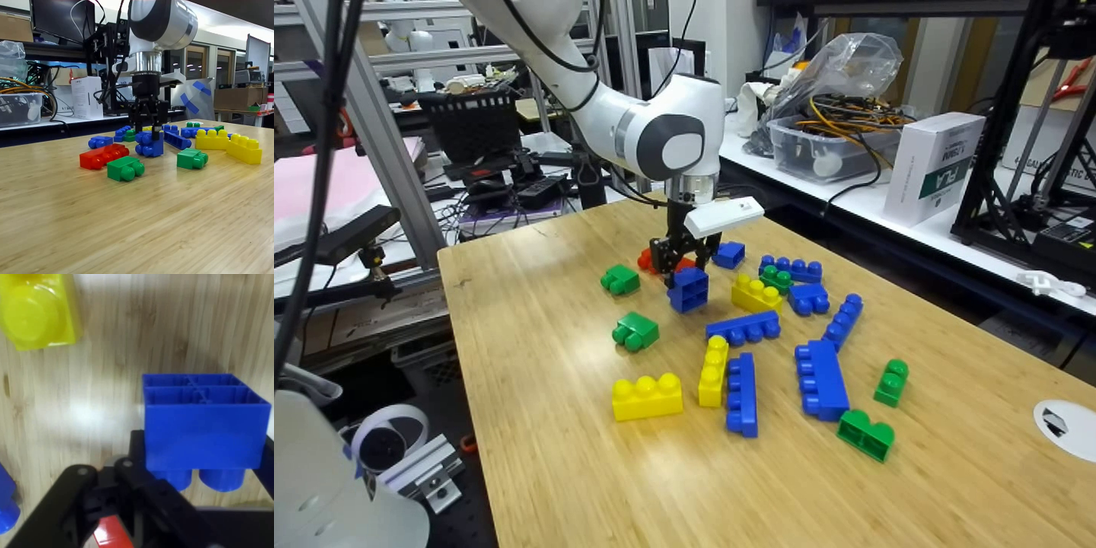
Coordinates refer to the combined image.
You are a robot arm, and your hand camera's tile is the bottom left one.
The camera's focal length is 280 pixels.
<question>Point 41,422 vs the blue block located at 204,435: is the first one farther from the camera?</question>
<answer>yes</answer>
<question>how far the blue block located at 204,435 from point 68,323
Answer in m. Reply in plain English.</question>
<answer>The distance is about 0.086 metres.</answer>
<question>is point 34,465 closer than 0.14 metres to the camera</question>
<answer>no</answer>
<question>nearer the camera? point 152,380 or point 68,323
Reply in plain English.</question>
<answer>The closer one is point 68,323.</answer>
